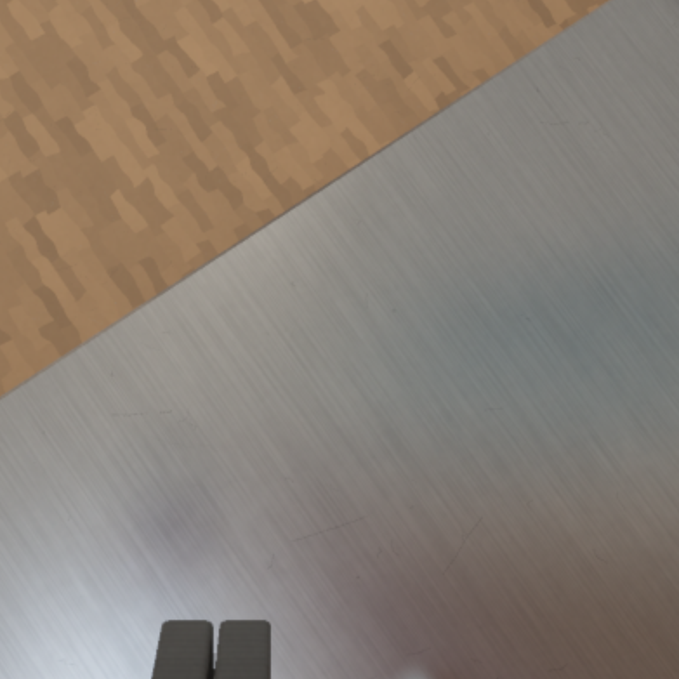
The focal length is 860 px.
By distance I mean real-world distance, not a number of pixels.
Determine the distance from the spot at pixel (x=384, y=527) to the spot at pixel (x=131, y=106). 3 ft
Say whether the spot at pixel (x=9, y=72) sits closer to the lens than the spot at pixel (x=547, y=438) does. No
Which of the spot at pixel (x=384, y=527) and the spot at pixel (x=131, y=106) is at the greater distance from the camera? The spot at pixel (x=131, y=106)
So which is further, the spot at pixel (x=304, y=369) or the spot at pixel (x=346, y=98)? The spot at pixel (x=346, y=98)
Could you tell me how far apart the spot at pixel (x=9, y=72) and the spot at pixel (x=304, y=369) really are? 3 ft
